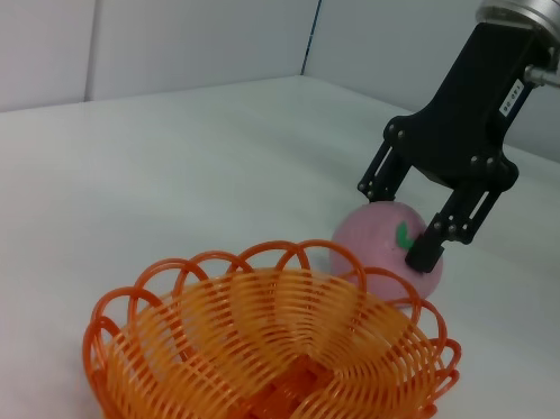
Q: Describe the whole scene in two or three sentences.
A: A black robotic gripper holds a round pink object with a green mark on it above a white surface. In front of it is an orange woven-look basket with a looped rim. A pale wall with dark vertical seams runs along the back.
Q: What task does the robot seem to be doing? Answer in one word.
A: Picking
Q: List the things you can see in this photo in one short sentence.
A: An orange basket, a pink round object, a black gripper, a white surface and a pale wall.
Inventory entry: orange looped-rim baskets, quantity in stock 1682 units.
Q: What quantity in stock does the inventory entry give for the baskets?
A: 1682 units
Q: The pale wall near 160,27: more than 1000mm from the lens or not? Reply YES or NO.
A: NO
